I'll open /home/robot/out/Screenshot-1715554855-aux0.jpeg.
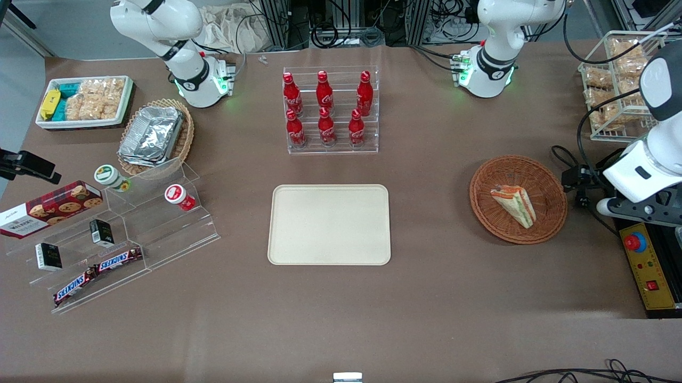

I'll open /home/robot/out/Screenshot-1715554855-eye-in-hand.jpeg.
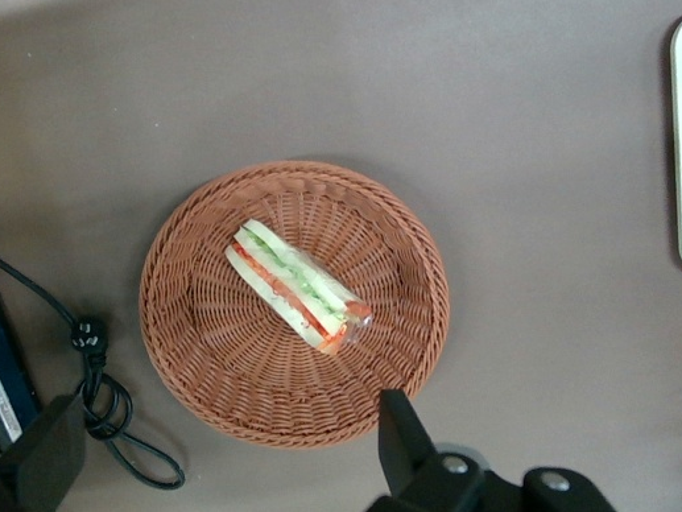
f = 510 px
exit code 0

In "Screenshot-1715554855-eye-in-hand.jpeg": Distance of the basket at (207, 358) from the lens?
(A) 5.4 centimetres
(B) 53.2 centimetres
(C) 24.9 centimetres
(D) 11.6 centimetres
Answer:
B
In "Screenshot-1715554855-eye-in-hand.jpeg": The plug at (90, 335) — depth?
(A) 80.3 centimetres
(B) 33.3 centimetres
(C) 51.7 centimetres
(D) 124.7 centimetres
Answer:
C
